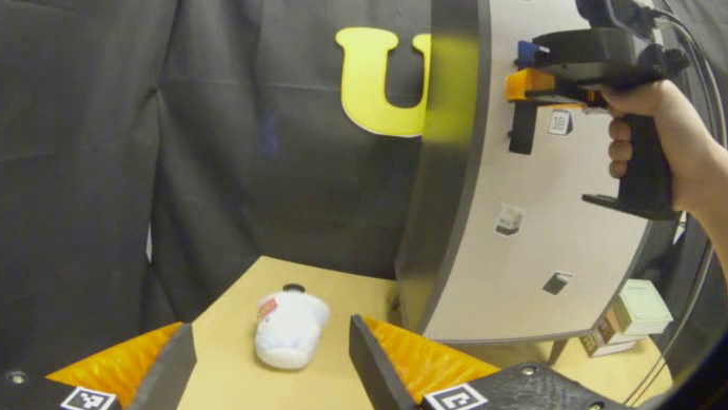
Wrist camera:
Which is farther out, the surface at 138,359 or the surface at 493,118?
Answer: the surface at 493,118
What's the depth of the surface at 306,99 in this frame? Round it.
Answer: around 96 cm
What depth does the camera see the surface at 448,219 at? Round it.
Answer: around 50 cm
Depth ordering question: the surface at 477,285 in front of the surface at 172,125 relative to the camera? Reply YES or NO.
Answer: YES
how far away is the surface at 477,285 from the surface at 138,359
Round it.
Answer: around 48 cm
